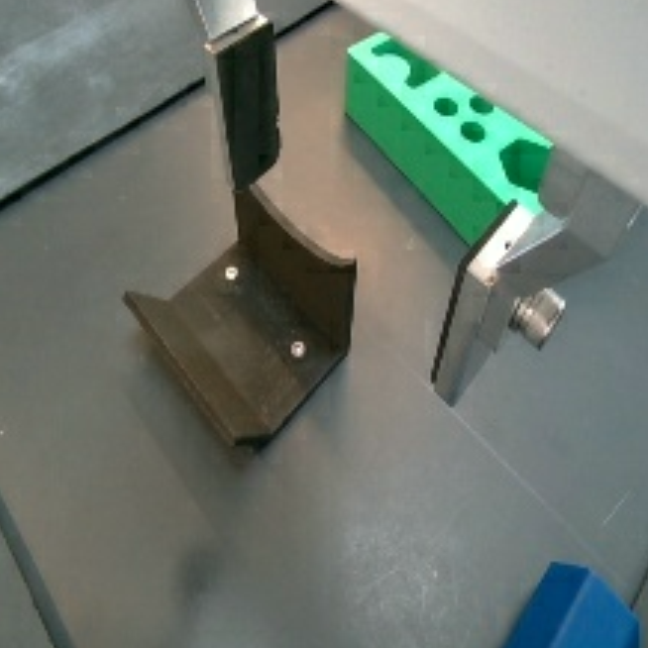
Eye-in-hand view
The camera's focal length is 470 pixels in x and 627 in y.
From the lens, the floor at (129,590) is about 0.264 metres away.
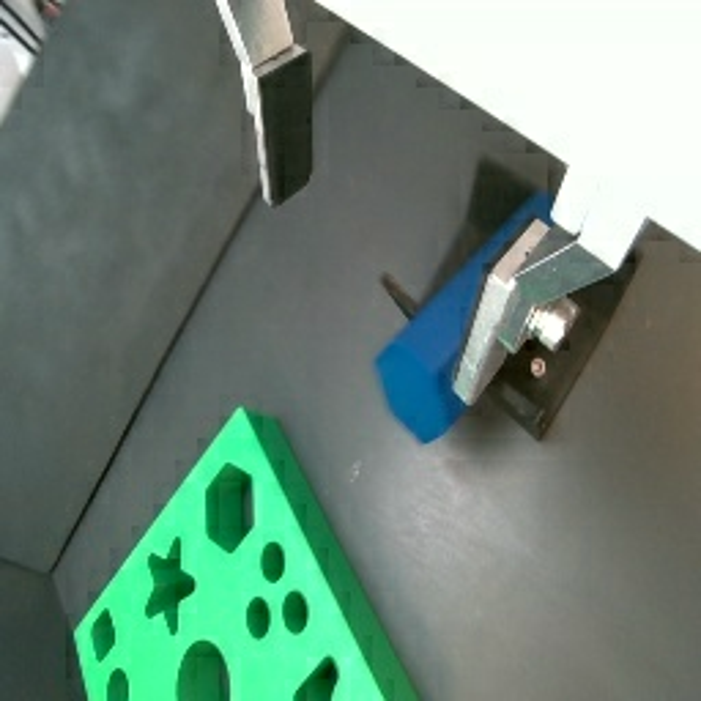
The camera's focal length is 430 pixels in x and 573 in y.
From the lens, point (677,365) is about 0.274 metres away.
